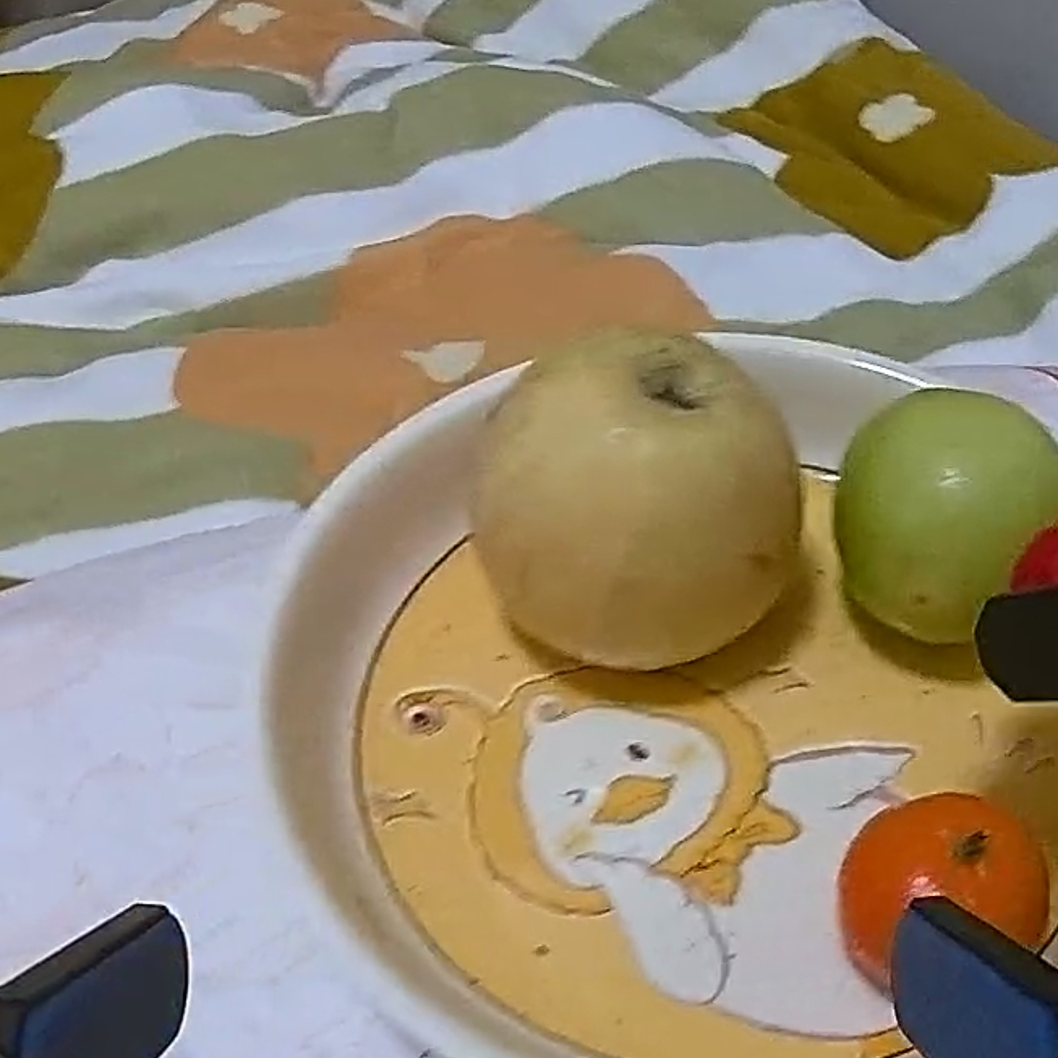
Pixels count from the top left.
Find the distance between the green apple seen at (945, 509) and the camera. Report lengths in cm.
23.7 centimetres
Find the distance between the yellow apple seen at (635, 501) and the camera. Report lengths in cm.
22.7 centimetres
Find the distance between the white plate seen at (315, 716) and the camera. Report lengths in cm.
24.4 centimetres
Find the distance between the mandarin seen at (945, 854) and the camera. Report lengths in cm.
19.8 centimetres
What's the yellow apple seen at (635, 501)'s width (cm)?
6.8 centimetres
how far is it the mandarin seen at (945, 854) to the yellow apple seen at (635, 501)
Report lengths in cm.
8.6 centimetres
